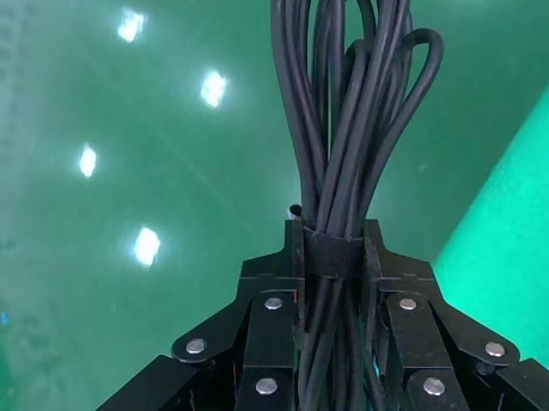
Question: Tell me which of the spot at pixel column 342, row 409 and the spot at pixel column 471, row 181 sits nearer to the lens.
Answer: The spot at pixel column 342, row 409.

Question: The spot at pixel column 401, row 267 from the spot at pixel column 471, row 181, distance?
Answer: 29.4 centimetres.

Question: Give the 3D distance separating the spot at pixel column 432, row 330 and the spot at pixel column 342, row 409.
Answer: 6.0 centimetres.

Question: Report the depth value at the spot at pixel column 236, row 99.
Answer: 63.9 centimetres.

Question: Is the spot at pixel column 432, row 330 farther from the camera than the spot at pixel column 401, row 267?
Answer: Nope.

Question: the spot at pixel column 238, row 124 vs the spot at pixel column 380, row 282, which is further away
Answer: The spot at pixel column 238, row 124.

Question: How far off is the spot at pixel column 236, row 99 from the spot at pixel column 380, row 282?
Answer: 53.4 centimetres.

